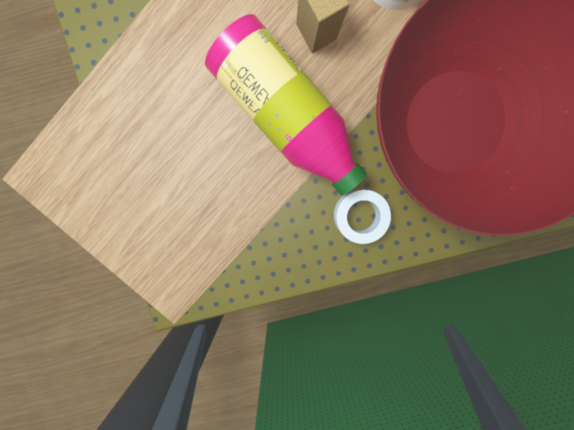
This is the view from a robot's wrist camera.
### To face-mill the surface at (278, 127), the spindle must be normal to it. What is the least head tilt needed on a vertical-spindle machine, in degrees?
40

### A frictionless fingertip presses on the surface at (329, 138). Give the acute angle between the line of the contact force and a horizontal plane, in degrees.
61

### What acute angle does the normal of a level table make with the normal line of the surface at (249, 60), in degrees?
5

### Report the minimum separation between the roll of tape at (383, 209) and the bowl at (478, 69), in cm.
3

